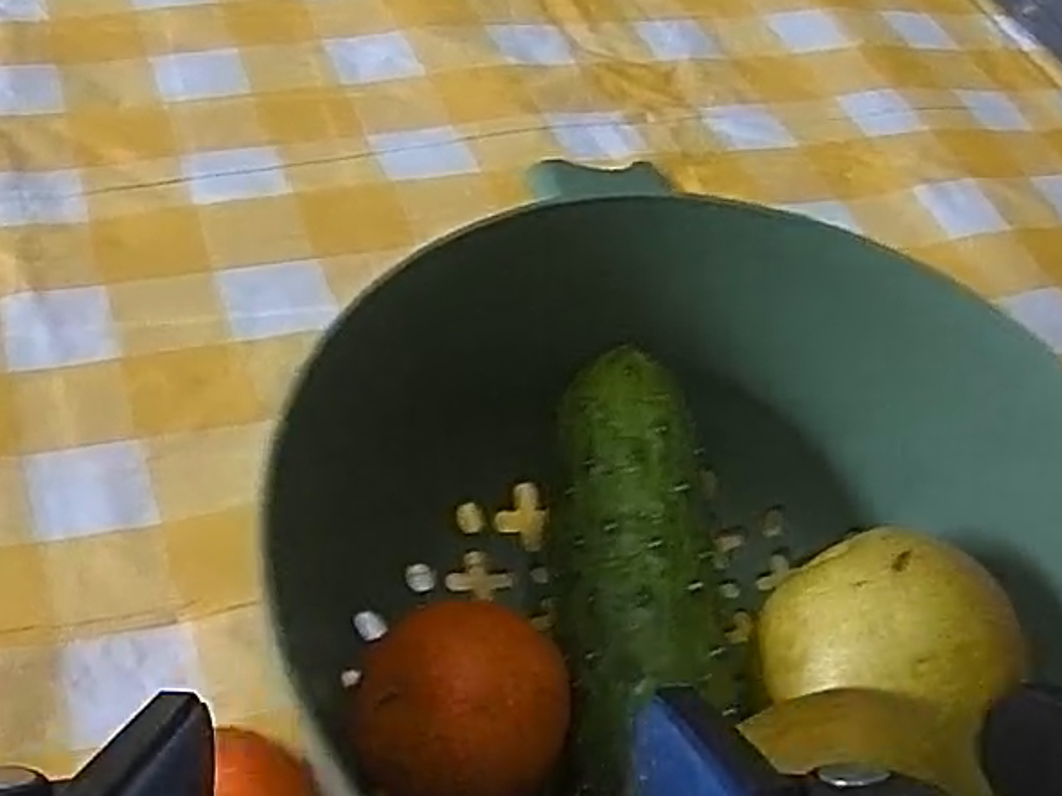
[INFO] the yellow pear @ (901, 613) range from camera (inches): 10
